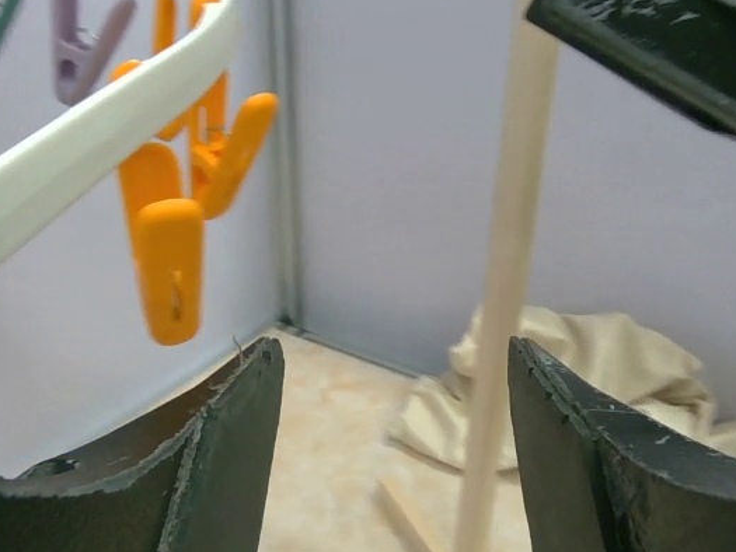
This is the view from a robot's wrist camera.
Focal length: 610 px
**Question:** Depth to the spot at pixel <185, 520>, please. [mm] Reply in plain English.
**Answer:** 83mm.

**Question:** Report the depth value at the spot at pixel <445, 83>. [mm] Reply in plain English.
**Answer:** Approximately 681mm.

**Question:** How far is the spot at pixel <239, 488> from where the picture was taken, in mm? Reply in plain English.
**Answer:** That's 110mm.

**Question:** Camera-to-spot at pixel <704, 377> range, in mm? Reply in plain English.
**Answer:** About 635mm from the camera.

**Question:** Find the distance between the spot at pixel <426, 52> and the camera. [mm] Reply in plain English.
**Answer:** Approximately 680mm.

